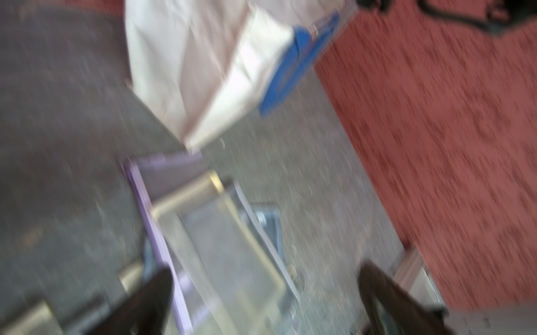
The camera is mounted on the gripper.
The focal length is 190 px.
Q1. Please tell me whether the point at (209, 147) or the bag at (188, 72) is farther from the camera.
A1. the point at (209, 147)

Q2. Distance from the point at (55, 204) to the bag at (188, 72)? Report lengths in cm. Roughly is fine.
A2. 23 centimeters

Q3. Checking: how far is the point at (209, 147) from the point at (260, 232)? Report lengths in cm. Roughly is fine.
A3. 18 centimeters

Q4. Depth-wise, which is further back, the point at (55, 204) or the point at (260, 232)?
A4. the point at (260, 232)

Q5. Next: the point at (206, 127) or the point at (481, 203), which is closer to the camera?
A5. the point at (206, 127)

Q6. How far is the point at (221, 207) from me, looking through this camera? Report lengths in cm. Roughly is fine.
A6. 32 centimeters

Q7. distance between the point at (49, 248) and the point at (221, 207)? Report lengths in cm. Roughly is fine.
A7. 20 centimeters

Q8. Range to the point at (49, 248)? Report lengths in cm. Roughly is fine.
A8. 21 centimeters

